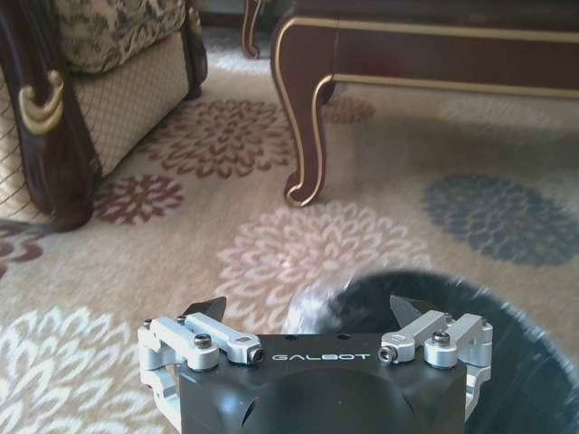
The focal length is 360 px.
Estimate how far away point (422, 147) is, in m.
1.124
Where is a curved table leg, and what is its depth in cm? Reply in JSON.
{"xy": [300, 45], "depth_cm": 63.9}
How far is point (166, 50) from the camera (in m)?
1.078
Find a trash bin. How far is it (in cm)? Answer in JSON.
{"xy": [529, 397], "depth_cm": 27.9}
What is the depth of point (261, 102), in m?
1.373
